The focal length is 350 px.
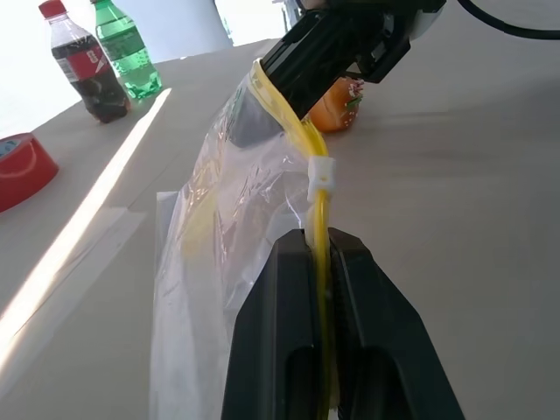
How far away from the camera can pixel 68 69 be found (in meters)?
0.462

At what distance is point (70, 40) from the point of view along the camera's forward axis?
449mm

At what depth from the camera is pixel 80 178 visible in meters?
0.383

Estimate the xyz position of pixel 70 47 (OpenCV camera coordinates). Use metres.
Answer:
(-0.277, -0.214, 0.449)

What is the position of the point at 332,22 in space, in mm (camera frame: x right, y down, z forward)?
(24, -85, 155)

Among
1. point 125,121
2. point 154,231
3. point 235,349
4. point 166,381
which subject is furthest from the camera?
point 125,121

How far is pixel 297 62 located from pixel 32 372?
0.697 feet

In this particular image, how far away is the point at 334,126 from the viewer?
288 millimetres

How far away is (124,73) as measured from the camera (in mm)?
546

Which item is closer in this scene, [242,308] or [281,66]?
[242,308]

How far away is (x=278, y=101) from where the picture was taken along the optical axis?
132mm

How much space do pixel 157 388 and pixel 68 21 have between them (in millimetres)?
501

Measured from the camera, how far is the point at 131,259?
0.237 meters

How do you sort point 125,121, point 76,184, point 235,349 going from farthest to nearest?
1. point 125,121
2. point 76,184
3. point 235,349

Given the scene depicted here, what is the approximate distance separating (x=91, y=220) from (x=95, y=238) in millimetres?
34

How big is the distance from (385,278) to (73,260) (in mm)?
260

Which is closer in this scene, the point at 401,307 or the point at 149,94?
the point at 401,307

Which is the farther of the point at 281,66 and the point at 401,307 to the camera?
the point at 281,66

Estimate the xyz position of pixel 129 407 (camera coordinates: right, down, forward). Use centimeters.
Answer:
(-6.6, 8.7, 14.8)

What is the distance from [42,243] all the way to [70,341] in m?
0.138

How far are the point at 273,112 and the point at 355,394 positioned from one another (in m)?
0.104

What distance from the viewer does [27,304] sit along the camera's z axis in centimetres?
23.1

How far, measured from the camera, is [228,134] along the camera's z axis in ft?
0.565
